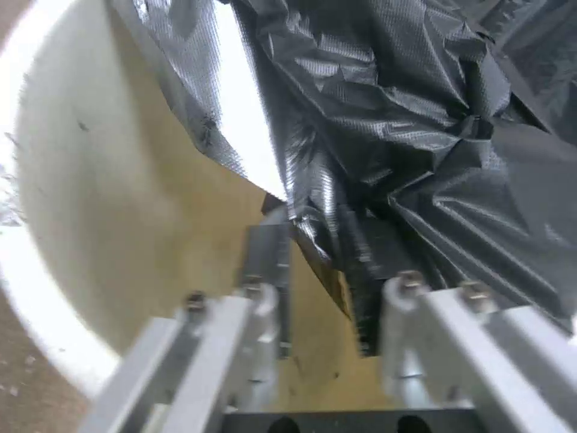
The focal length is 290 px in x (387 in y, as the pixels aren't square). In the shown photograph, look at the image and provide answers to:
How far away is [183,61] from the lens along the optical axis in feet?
0.403

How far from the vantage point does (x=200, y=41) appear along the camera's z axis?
12.3 cm

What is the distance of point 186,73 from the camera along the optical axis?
0.402 ft
